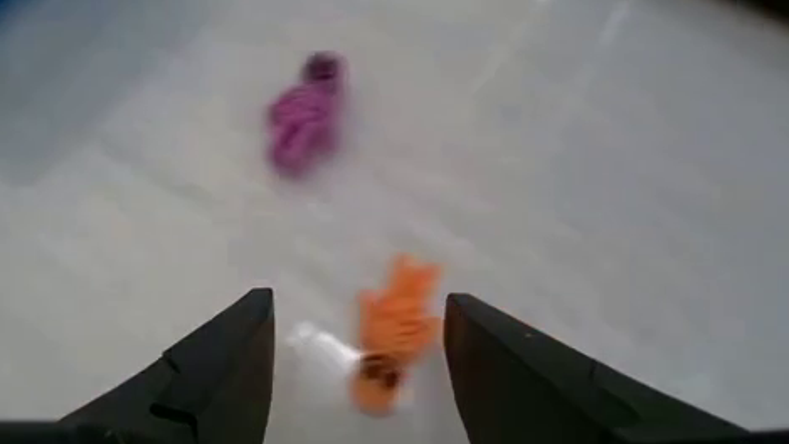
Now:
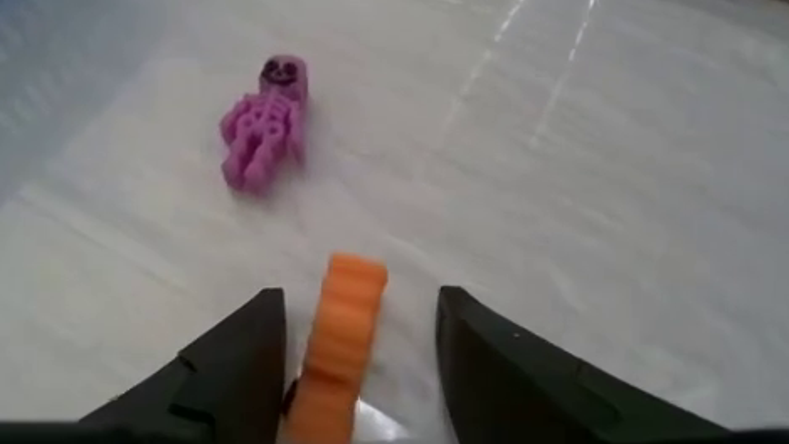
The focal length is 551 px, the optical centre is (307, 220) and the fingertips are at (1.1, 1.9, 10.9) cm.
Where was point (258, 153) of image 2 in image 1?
[296, 139]
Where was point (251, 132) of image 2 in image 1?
[291, 120]
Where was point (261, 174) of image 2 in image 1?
[299, 157]
